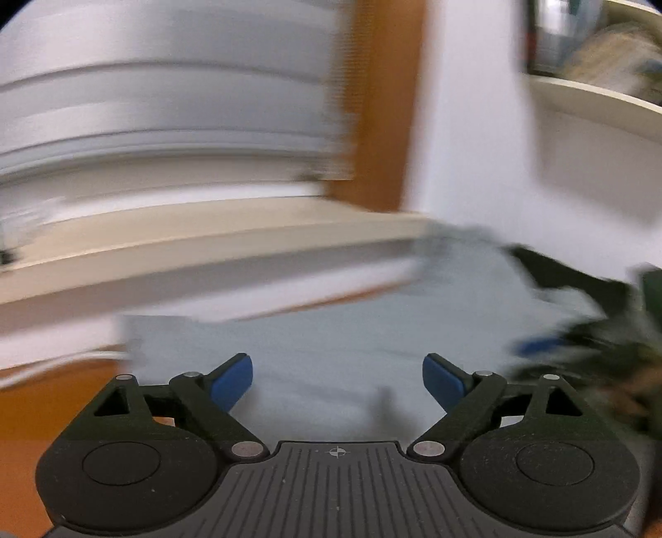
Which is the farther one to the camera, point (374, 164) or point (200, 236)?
point (374, 164)

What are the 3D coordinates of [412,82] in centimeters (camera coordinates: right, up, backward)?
(9.0, 23.9, -31.0)

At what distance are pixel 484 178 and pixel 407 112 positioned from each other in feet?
0.94

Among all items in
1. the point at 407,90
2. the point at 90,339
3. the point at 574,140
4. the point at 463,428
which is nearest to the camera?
the point at 463,428

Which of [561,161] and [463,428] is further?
[561,161]

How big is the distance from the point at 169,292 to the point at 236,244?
88mm

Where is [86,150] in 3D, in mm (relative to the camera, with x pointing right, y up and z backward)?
(-240, 126, -203)

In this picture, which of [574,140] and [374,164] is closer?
[374,164]

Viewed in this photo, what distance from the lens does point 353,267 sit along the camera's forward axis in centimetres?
39.4

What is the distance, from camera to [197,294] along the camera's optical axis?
0.923ft

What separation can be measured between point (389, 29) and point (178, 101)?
0.831 ft

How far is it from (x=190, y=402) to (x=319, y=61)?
38.5 centimetres

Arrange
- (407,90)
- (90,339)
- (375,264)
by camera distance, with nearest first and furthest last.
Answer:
(90,339), (407,90), (375,264)

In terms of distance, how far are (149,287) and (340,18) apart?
38.9 centimetres

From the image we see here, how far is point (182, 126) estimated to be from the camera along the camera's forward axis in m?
0.26

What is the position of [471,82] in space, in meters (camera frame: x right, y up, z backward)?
(0.226, 0.337, -0.410)

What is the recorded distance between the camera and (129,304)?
0.24 meters

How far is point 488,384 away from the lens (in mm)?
85

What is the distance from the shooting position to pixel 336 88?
0.34 m

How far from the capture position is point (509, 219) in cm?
65.6

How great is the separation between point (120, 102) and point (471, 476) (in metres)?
0.35

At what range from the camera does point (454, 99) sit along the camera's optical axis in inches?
15.99

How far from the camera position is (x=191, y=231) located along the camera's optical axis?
225mm
